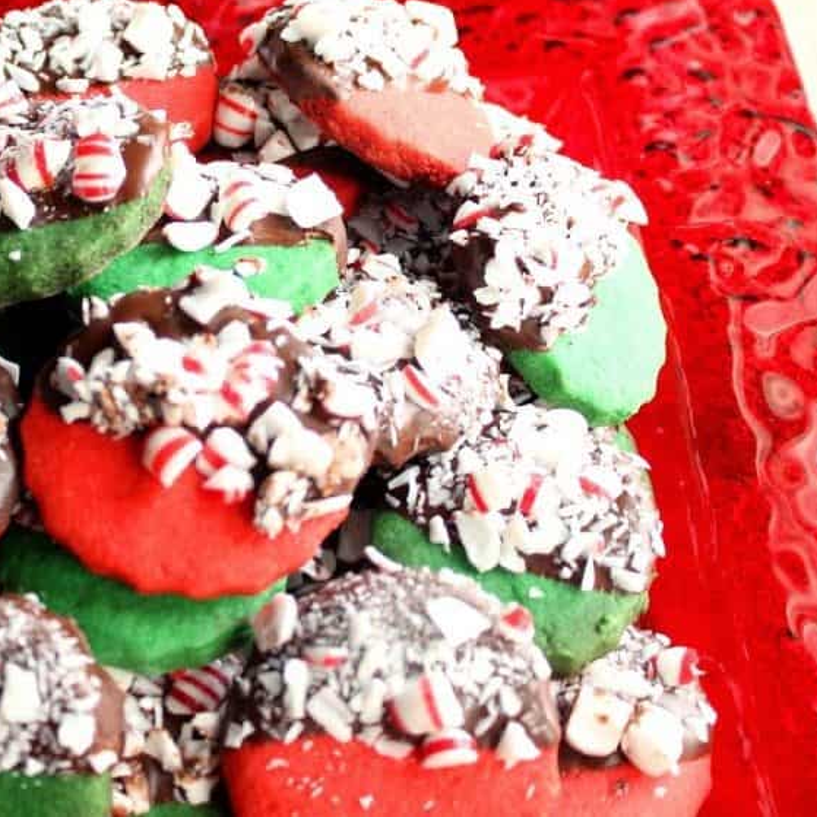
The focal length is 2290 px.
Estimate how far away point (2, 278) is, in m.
0.404
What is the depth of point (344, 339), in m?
0.407
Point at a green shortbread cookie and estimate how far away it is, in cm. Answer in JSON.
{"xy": [124, 608], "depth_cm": 39.3}
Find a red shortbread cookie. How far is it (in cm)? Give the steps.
Location: (152, 515)
Endpoints: (24, 458), (290, 572)
Apparent size = √((290 - 24)² + (572 - 458)²) = 289 px
Physical size ≈ 4.8 cm
Distance = focal length · physical size / apparent size = 2290 · 4.8 / 289 = 38.0 cm
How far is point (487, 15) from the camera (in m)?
0.538
